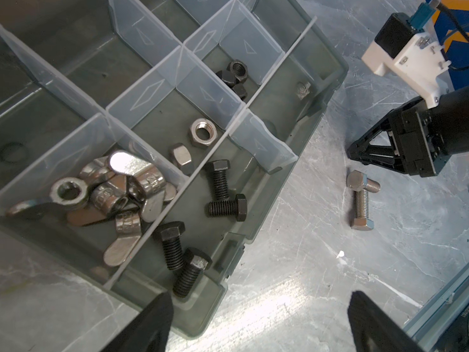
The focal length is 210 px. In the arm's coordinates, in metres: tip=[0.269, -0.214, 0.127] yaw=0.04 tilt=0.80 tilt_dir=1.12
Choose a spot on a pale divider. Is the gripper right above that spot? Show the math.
Pale divider: at (234, 31)
Spot straight below the gripper: (215, 276)
Gap right in the image ≈ 0.011 m
Gap up in the image ≈ 0.213 m
Image right, in the arm's axes = (cos(yaw), sin(yaw)) = (cos(0.04), sin(0.04)) = (0.999, 0.040)
Image up, in the arm's axes = (-sin(yaw), cos(yaw)) = (-0.040, 0.999)
Move = gap right * image right + gap up * image up = 0.011 * (0.999, 0.040) + 0.213 * (-0.040, 0.999) = (0.002, 0.213) m
Goal = tip + move = (0.269, -0.214) + (0.002, 0.213) = (0.271, -0.001) m
Length of the move = sqrt(0.002^2 + 0.213^2) = 0.213 m
Lined up (within 0.02 m)? 0.213 >= 0.02, so no
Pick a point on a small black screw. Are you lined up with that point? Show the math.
Small black screw: at (217, 168)
Spot straight below the gripper: (215, 276)
Gap right in the image ≈ 0.002 m
Gap up in the image ≈ 0.084 m
Image right, in the arm's axes = (cos(yaw), sin(yaw)) = (cos(0.04), sin(0.04)) = (0.999, 0.040)
Image up, in the arm's axes = (-sin(yaw), cos(yaw)) = (-0.040, 0.999)
Move = gap right * image right + gap up * image up = 0.002 * (0.999, 0.040) + 0.084 * (-0.040, 0.999) = (-0.001, 0.084) m
Goal = tip + move = (0.269, -0.214) + (-0.001, 0.084) = (0.268, -0.130) m
Length of the move = sqrt((-0.001)^2 + 0.084^2) = 0.084 m
Lined up (within 0.02 m)? 0.084 >= 0.02, so no
